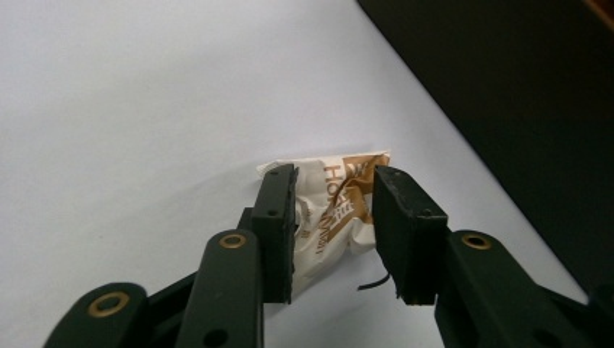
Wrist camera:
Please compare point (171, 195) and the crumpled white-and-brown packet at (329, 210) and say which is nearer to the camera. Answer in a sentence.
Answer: Of point (171, 195) and the crumpled white-and-brown packet at (329, 210), the one in front from the camera's view is the crumpled white-and-brown packet at (329, 210).
